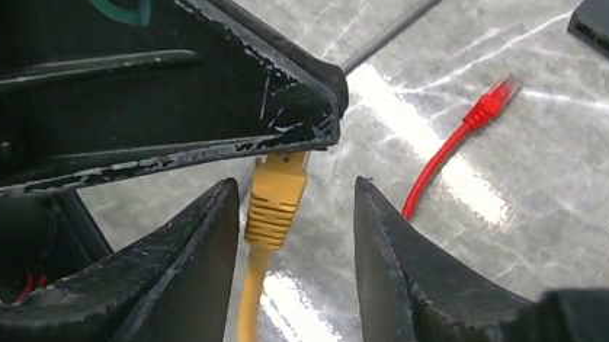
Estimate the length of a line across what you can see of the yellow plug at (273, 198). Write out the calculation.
Real size ≈ 1.2 cm
Endpoints: (250, 195), (299, 203)
Size in pixels = √((299 − 250)² + (203 − 195)²) = 50 px
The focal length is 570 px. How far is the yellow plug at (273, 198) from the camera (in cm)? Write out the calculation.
Distance = focal length × real size ÷ size in pixels = 570 × 1.2 ÷ 50 = 13.7 cm
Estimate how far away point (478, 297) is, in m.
0.074
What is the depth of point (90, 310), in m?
0.066
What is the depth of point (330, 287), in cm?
35.0
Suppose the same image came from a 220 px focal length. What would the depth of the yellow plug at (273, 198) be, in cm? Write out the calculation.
Distance = focal length × real size ÷ size in pixels = 220 × 1.2 ÷ 50 = 5.3 cm
